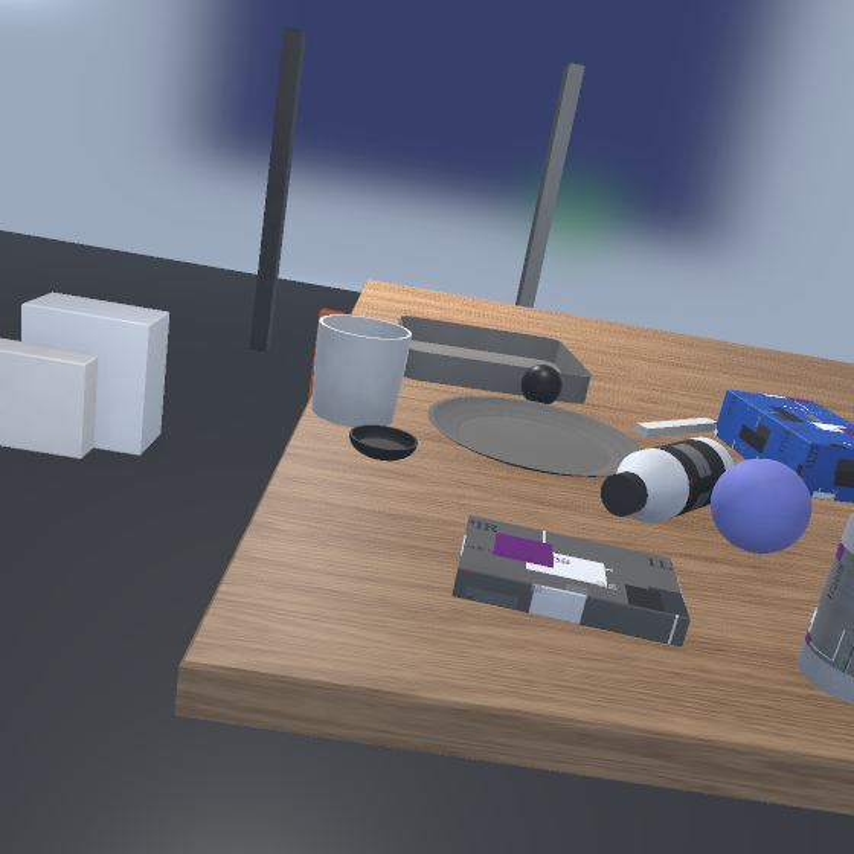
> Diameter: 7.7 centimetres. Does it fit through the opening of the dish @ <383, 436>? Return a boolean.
False
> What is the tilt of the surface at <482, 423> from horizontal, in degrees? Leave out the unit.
1
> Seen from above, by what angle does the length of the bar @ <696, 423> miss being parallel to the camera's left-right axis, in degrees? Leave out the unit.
36
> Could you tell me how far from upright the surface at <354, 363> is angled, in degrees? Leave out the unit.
2
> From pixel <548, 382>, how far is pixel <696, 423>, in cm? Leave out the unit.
16.6
